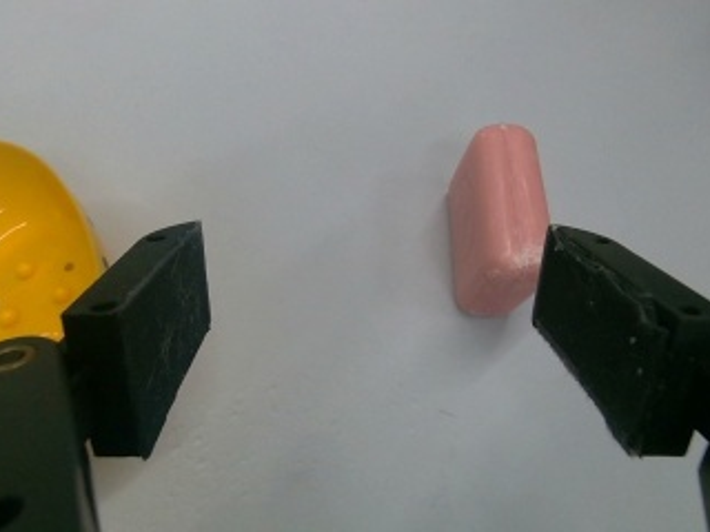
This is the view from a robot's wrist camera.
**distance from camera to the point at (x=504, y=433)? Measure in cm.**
21.2 centimeters

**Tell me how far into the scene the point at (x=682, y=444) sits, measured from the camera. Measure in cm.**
7.8 centimeters

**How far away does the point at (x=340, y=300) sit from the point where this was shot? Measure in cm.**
23.2 centimeters

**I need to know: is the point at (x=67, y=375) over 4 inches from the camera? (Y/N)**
N

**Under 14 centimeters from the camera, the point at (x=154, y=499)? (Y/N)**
N

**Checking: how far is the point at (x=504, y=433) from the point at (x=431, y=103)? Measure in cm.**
19.2 centimeters

